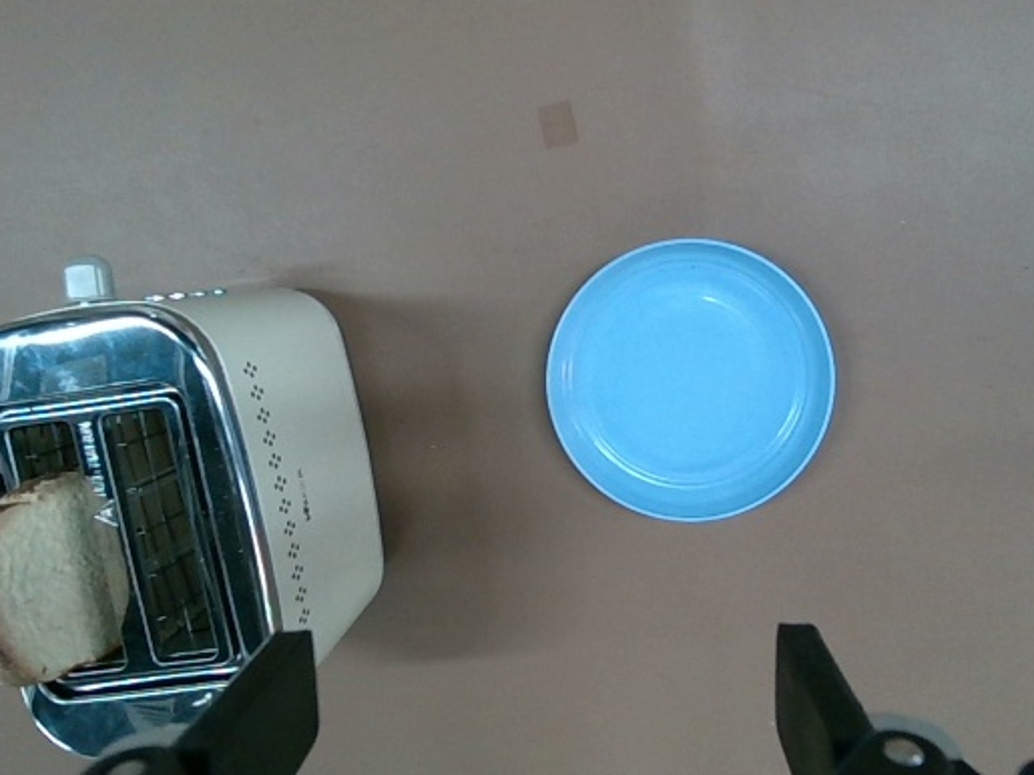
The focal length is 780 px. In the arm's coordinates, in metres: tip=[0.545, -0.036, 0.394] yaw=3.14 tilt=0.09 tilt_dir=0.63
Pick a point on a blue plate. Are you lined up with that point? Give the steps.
Blue plate: pixel (689, 376)
Going straight down, the gripper lands at: (627, 358)
Offset right in the picture ~ 0.044 m
Offset up in the picture ~ -0.013 m
Picture right, in the arm's axes = (cos(yaw), sin(yaw)) = (cos(3.14), sin(3.14)) = (-1.000, 0.002)
Picture up, in the arm's axes = (-sin(yaw), cos(yaw)) = (-0.002, -1.000)
Move = offset right * picture right + offset up * picture up = 0.044 * (-1.000, 0.002) + (-0.013) * (-0.002, -1.000) = (-0.044, 0.013) m
Goal = tip + move = (0.545, -0.036) + (-0.044, 0.013) = (0.501, -0.023) m
Length of the move = sqrt((-0.044)**2 + 0.013**2) = 0.046 m
Lined up (within 0.02 m)? 0.046 >= 0.02, so no
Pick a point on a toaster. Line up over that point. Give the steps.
Toaster: pixel (203, 406)
Going straight down, the gripper lands at: (627, 358)
Offset right in the picture ~ -0.210 m
Offset up in the picture ~ 0.004 m
Picture right, in the arm's axes = (cos(yaw), sin(yaw)) = (cos(3.14), sin(3.14)) = (-1.000, 0.002)
Picture up, in the arm's axes = (-sin(yaw), cos(yaw)) = (-0.002, -1.000)
Move = offset right * picture right + offset up * picture up = -0.210 * (-1.000, 0.002) + 0.004 * (-0.002, -1.000) = (0.210, -0.004) m
Goal = tip + move = (0.545, -0.036) + (0.210, -0.004) = (0.755, -0.040) m
Length of the move = sqrt(0.210**2 + (-0.004)**2) = 0.210 m
Lined up to begin with (within 0.02 m)? 0.210 >= 0.02, so no
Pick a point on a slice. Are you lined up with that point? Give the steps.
Slice: pixel (39, 567)
Going straight down, the gripper lands at: (627, 358)
Offset right in the picture ~ -0.292 m
Offset up in the picture ~ -0.074 m
Picture right, in the arm's axes = (cos(yaw), sin(yaw)) = (cos(3.14), sin(3.14)) = (-1.000, 0.002)
Picture up, in the arm's axes = (-sin(yaw), cos(yaw)) = (-0.002, -1.000)
Move = offset right * picture right + offset up * picture up = -0.292 * (-1.000, 0.002) + (-0.074) * (-0.002, -1.000) = (0.292, 0.073) m
Goal = tip + move = (0.545, -0.036) + (0.292, 0.073) = (0.837, 0.037) m
Length of the move = sqrt(0.292**2 + 0.073**2) = 0.301 m
Lined up (within 0.02 m)? 0.301 >= 0.02, so no
